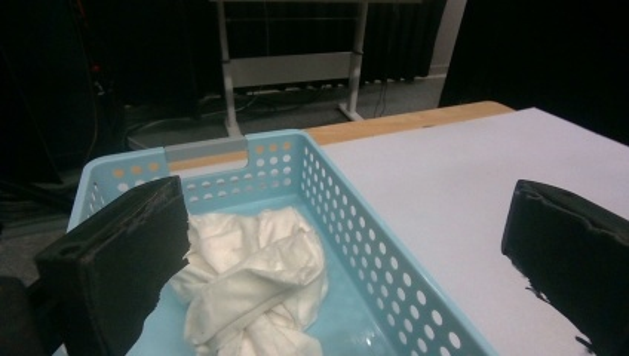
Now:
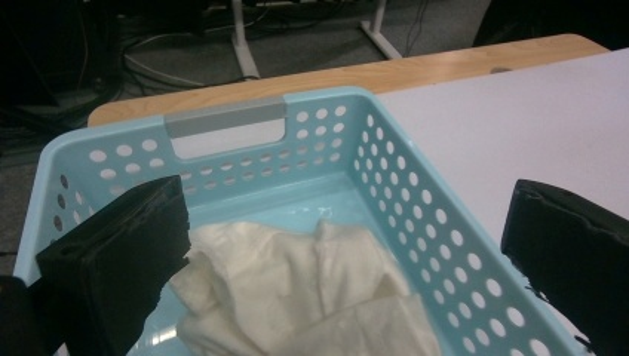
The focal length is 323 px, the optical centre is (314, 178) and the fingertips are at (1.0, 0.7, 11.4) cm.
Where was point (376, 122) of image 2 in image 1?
[309, 150]
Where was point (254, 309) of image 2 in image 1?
[216, 254]
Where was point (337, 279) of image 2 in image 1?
[268, 230]
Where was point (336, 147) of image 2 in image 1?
[286, 174]
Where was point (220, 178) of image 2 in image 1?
[201, 194]
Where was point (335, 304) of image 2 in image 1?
[266, 242]
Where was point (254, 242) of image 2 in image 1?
[220, 221]
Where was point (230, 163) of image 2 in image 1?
[209, 183]
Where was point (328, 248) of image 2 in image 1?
[265, 215]
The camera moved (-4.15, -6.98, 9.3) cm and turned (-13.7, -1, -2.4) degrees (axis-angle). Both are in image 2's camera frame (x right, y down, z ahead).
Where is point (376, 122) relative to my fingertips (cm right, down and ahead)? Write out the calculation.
Match in image 1: (309, 150)
Lens distortion: small
With the camera's turn undone = (309, 150) rotated by (13.7, 1, 2.4) degrees = (317, 69)
Disparity in x = 317 - 376 = -59 px
Pixels from centre = 317 - 314 = 3 px
Depth = (focal length * move right - pixels from centre * move ahead) / disparity = (323 * (-4.15) - 3 * 9.3) / (-59) = (-1340.45 - 27.9) / (-59) = -1368.35 / (-59) = 23.2 cm
Right of the camera = (x - centre x) * depth / focal length = (376 - 314) * 23.2 / 323 = 4.5 cm
Down from the camera = (y - centre y) * depth / focal length = (122 - 178) * 23.2 / 323 = -4.0 cm
From the fingertips = (right, down, depth) - fingertips = (4.5, -4.0, 23.2) - (1.0, 0.7, 11.4) = (3.5, -4.7, 11.8) cm
Between the fingers? no
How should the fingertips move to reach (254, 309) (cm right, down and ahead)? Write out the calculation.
Match in image 1: (216, 254)
Lens distortion: small
With the camera's turn undone = (216, 254) rotated by (13.7, 1, 2.4) degrees = (223, 171)
Disparity in y = 171 - 309 = -138 px
Pixels from centre = 171 - 178 = -7 px
Depth = (focal length * move down - pixels from centre * move ahead) / disparity = (323 * (-6.98) - (-7) * 9.3) / (-138) = (-2254.54 - (-65.1)) / (-138) = -2189.44 / (-138) = 15.9 cm
Right of the camera = (x - centre x) * depth / focal length = (254 - 314) * 15.9 / 323 = -3.0 cm
Down from the camera = (y - centre y) * depth / focal length = (309 - 178) * 15.9 / 323 = 6.4 cm
From the fingertips = (right, down, depth) - fingertips = (-3.0, 6.4, 15.9) - (1.0, 0.7, 11.4) = (-4.0, 5.7, 4.5) cm
Between the fingers? no
